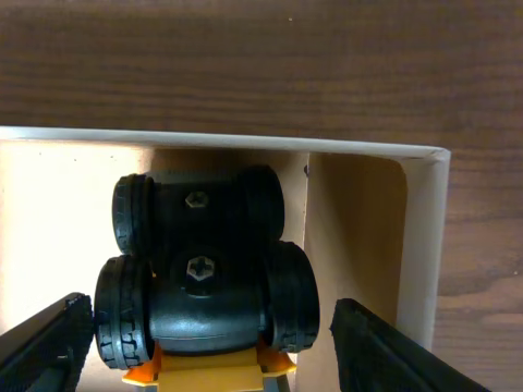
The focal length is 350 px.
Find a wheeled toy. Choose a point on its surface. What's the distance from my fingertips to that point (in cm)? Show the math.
Where the fingertips would meet: pixel (209, 324), depth ≈ 9.5 cm
Wheeled toy: pixel (196, 267), depth ≈ 9.8 cm
Ahead = object depth - fingertip depth = 9.8 - 9.5 = 0.3 cm
Right of the fingertips ≈ -0.4 cm
Down from the fingertips ≈ -1.5 cm
Distance = √(ahead² + right² + down²) = √(0.3² + (-0.4)² + (-1.5)²) = 1.6 cm
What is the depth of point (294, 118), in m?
0.173
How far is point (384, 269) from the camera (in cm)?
9.3
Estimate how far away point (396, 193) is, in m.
0.089
